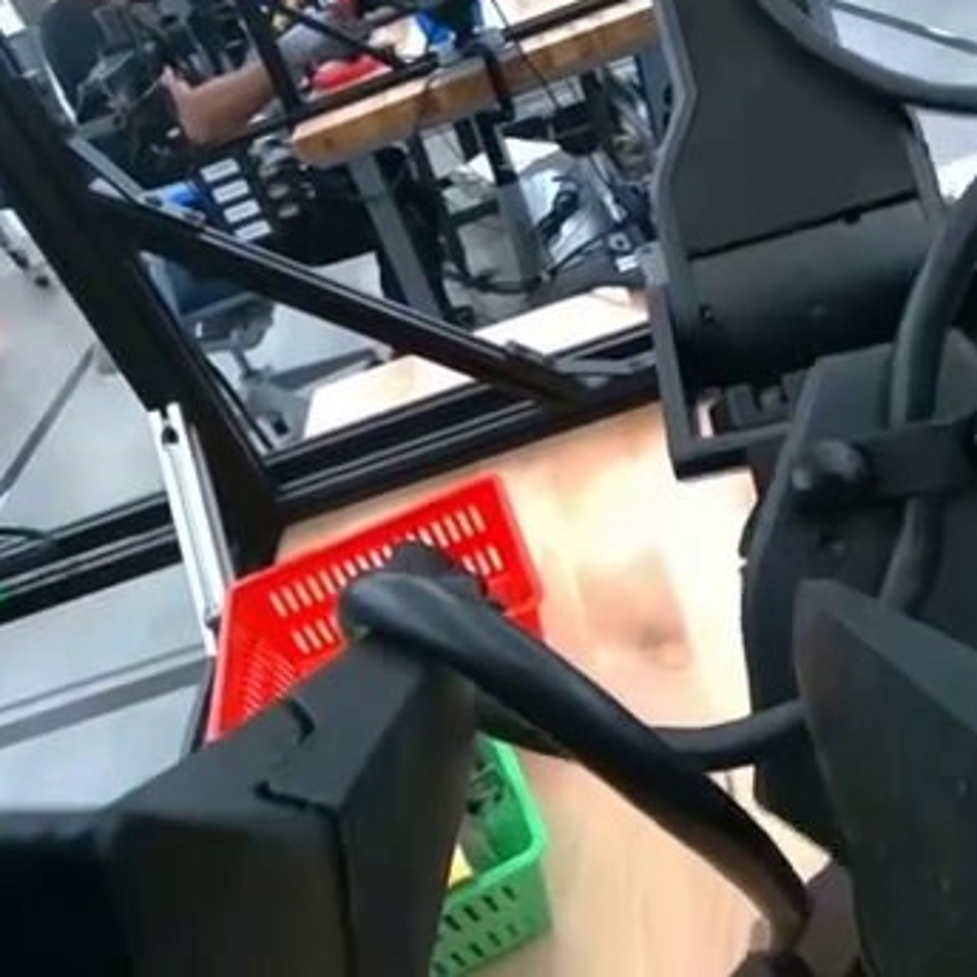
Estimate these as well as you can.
### Say whether I should move up or down, in my camera's view, to point at the green basket at pixel x=498, y=913.
Down.

### Give the lateral move that would center the gripper on the green basket at pixel x=498, y=913. Report lengths in inches.
Left: 1.3in.

### Lateral shift needed to align the end effector with the red basket at pixel x=276, y=637 (inches)?
Left: 6.3in.

### How far is the green basket at pixel x=498, y=913 in front of your fingers, counting only the direction they point (inches)?
5.7in.

